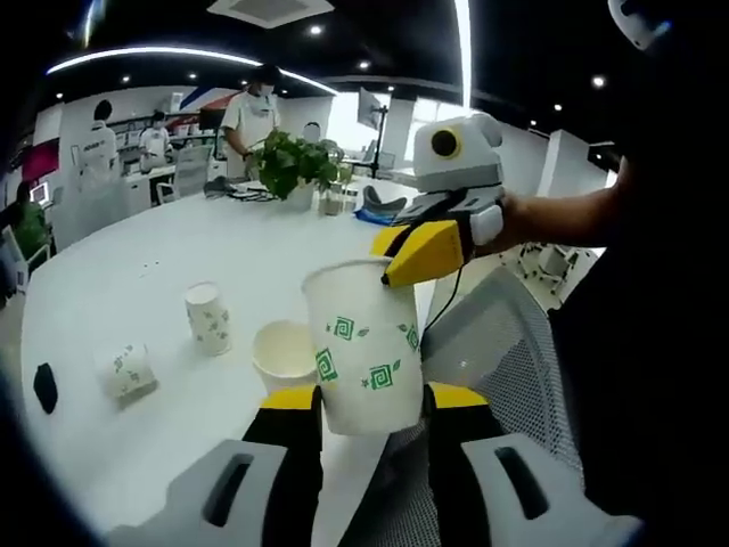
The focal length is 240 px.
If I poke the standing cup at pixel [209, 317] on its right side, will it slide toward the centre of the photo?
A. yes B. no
B
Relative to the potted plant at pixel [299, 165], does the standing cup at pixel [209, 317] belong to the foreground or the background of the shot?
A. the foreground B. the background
A
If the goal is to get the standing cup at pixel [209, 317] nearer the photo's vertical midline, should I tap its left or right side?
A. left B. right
A
